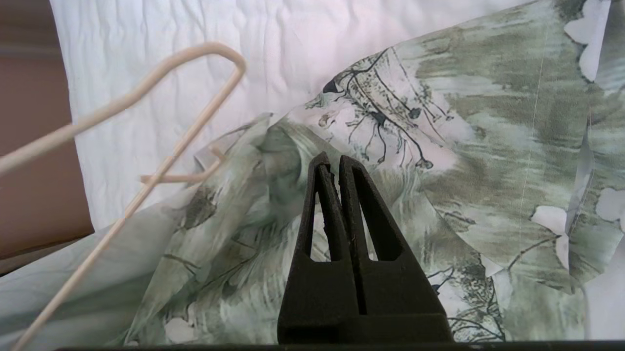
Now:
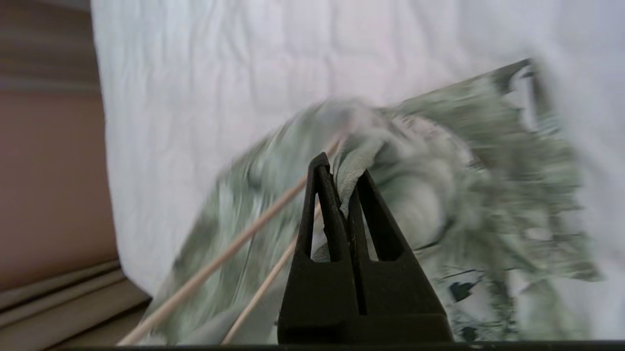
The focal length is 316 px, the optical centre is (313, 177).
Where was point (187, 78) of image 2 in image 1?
[143, 40]
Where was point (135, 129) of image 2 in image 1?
[97, 98]
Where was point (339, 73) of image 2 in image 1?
[291, 32]
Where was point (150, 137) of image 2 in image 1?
[112, 105]
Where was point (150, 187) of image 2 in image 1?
[116, 159]
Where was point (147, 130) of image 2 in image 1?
[108, 99]
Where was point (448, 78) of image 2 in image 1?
[402, 36]
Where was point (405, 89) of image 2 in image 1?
[358, 49]
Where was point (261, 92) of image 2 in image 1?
[215, 56]
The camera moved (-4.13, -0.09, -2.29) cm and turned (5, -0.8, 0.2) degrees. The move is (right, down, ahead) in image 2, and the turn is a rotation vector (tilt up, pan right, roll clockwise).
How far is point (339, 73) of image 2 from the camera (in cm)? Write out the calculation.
Same point in image 1: (291, 32)
Lens distortion: small
Without the rotation = (291, 32) rotated by (-5, 0.8, -0.2) degrees = (296, 64)
Shift in x = 296 − 339 = -43 px
Pixels from centre = 296 − 313 = -17 px
Depth = (focal length × move right − pixels from centre × move ahead) ÷ shift = (316 × (-4.13) − (-17) × (-2.29)) ÷ (-43) = (-1305.08 − 38.93) ÷ (-43) = -1344.01 ÷ (-43) = 31.3 cm
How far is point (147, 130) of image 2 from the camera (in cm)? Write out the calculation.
Same point in image 1: (108, 99)
Lens distortion: small
Without the rotation = (108, 99) rotated by (-5, 0.8, -0.2) degrees = (117, 129)
Shift in x = 117 − 147 = -30 px
Pixels from centre = 117 − 313 = -196 px
Depth = (focal length × move right − pixels from centre × move ahead) ÷ shift = (316 × (-4.13) − (-196) × (-2.29)) ÷ (-30) = (-1305.08 − 448.84) ÷ (-30) = -1753.92 ÷ (-30) = 58.5 cm
